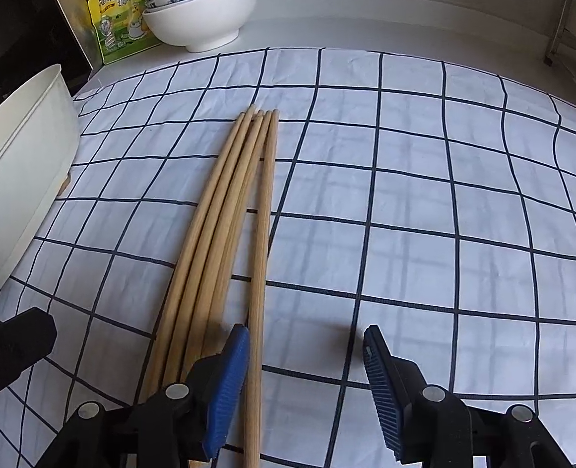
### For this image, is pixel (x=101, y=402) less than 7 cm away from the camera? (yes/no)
No

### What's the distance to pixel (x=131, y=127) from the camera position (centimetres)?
23.4

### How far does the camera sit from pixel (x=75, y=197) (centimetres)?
20.2

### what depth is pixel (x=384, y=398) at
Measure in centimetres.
8.0

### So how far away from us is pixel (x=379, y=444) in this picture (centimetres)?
9.6

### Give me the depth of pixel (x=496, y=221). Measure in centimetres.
13.9

